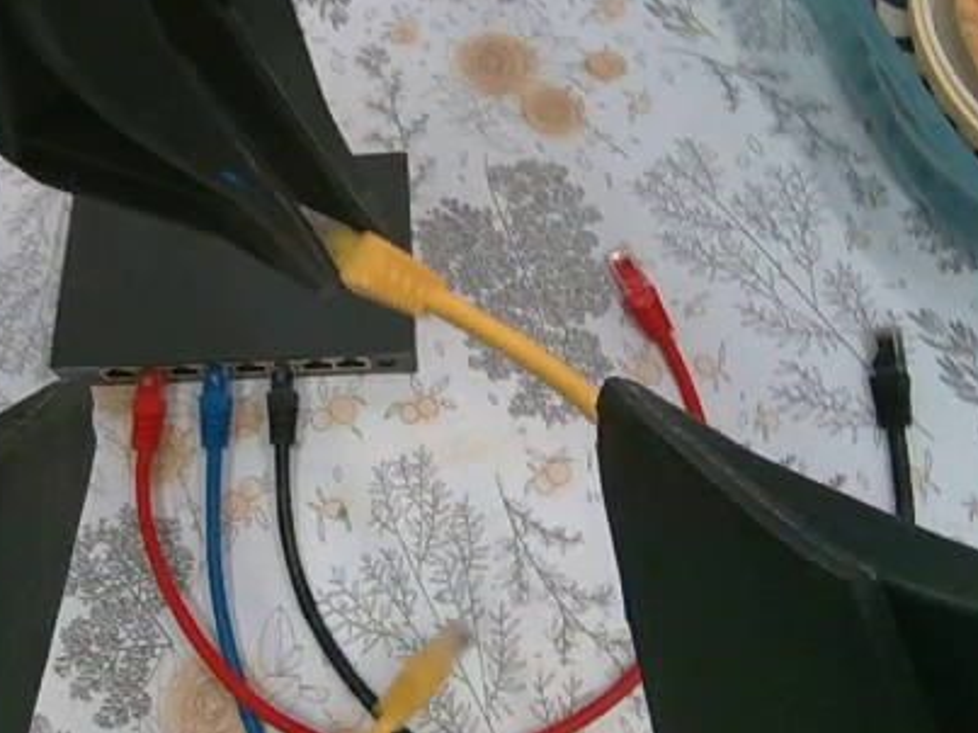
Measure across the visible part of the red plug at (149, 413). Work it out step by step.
Actual span ≈ 3.5 cm
Edge pixels: (149, 370), (149, 452)
Span in the image = 452 - 370 = 82 px
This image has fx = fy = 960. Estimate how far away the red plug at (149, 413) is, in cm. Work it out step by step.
Distance = focal length × actual span / span in the image = 960 × 3.5 / 82 = 41.0 cm
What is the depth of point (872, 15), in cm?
39.9
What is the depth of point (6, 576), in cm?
11.1
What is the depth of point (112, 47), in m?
0.153
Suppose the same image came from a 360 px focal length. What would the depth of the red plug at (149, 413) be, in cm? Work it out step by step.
Distance = focal length × actual span / span in the image = 360 × 3.5 / 82 = 15.4 cm
